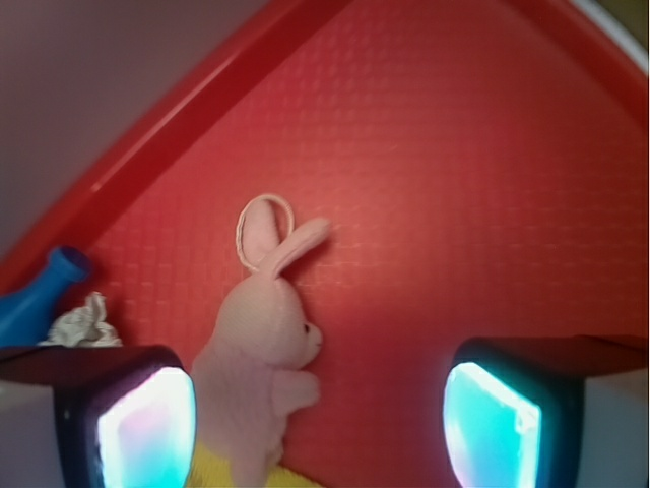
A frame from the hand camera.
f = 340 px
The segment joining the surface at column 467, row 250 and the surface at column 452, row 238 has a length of 0.3 inches.
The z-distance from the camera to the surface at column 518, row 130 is 6.0 inches.
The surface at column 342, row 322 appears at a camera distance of 5.8 inches.
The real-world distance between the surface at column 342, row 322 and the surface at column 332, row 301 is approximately 0.4 inches.
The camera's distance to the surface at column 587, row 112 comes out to 5.9 inches.
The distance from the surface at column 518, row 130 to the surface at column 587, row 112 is 1.5 inches.
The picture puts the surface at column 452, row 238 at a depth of 5.9 inches.
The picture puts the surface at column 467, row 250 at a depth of 5.8 inches.
